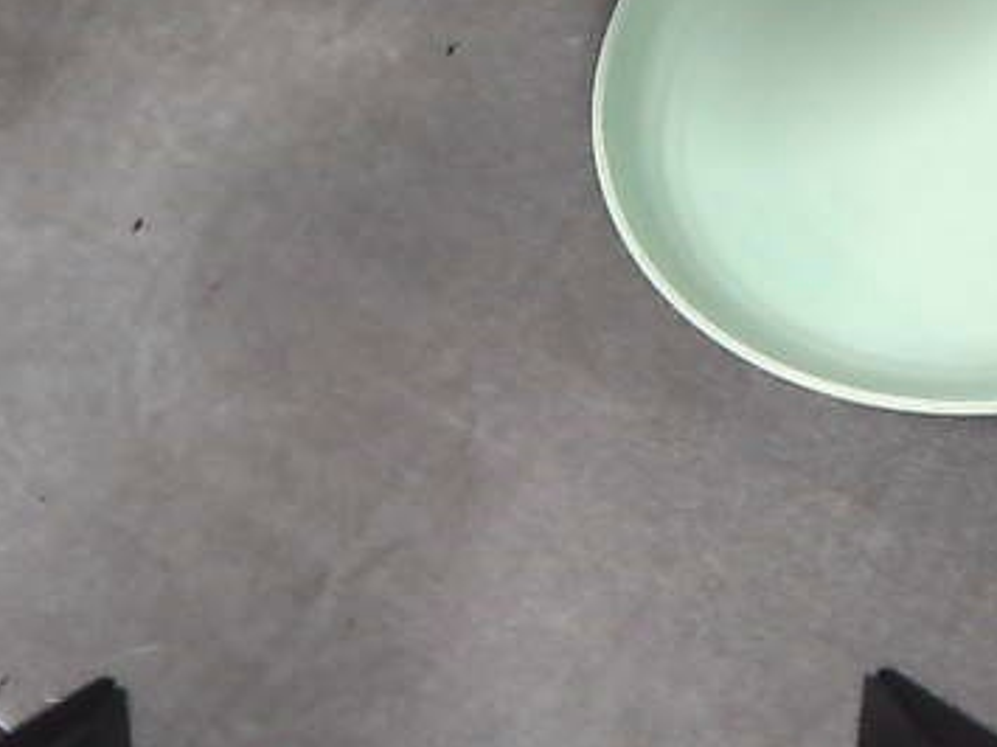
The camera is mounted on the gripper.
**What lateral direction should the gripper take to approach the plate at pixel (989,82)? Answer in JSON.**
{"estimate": "right"}

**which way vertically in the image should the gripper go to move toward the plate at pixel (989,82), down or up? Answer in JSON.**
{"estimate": "up"}

